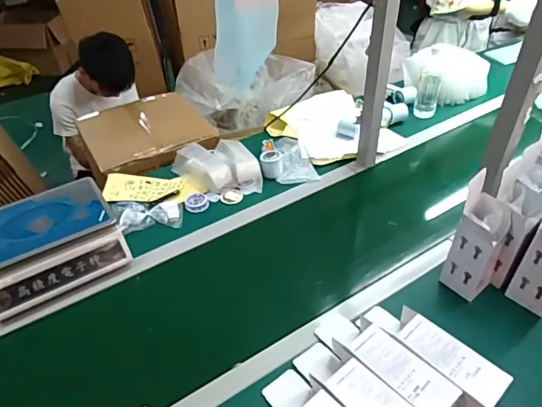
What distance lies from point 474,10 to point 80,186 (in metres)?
1.453

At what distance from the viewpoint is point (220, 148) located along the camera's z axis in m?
1.244

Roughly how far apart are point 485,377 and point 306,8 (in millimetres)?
2225

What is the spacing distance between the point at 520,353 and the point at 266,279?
2.683 feet

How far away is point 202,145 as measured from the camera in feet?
4.075

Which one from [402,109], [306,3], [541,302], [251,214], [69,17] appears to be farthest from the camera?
[306,3]

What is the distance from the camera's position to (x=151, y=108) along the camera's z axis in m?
1.525

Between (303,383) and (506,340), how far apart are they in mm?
402

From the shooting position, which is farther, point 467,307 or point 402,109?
point 402,109

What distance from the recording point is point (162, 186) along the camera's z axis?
1.162 metres

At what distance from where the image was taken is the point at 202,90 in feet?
6.676

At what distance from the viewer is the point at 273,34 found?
620 mm

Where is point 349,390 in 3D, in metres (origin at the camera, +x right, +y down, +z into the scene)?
(0.118, 0.280, 0.652)

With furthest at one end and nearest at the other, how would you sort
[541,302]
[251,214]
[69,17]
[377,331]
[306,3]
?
[306,3] > [69,17] > [251,214] > [541,302] > [377,331]

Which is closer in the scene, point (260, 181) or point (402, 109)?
point (260, 181)

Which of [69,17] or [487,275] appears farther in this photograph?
[69,17]

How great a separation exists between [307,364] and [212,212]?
0.472 metres

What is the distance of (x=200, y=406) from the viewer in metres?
0.683

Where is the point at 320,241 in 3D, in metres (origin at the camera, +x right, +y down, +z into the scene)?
(0.158, 0.121, 1.404)

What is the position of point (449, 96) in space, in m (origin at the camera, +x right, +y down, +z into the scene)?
(0.585, -0.351, 1.431)

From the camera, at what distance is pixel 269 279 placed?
1.472 metres

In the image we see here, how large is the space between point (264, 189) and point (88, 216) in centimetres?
44.7

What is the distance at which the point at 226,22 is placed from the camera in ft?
1.977
